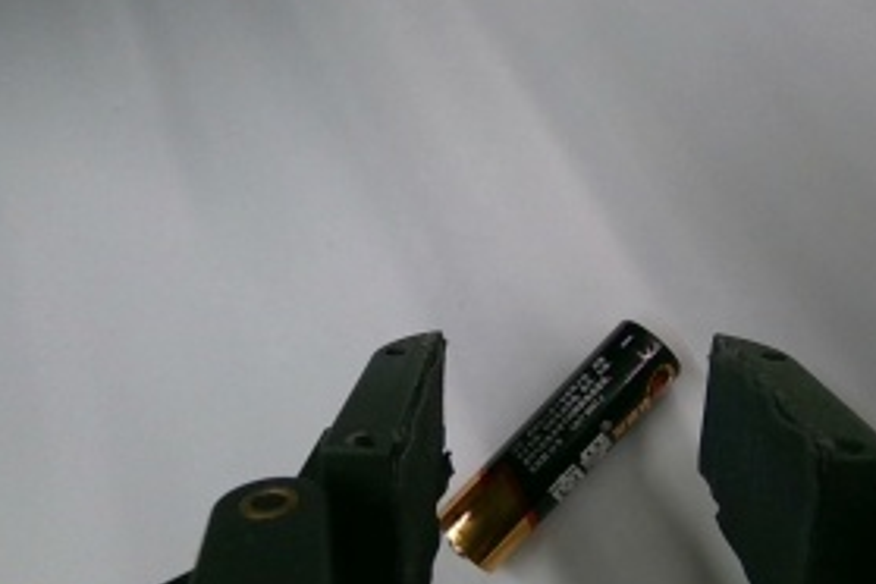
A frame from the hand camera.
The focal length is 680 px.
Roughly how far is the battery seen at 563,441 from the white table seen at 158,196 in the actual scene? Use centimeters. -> Looks like 12.3 centimeters.
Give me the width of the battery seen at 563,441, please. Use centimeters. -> Around 1.3 centimeters, I'd say.
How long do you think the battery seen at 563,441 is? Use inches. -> Roughly 1.9 inches.
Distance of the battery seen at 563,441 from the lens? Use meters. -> The camera is 0.114 meters from the battery seen at 563,441.
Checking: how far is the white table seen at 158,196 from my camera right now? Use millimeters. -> 169 millimeters.
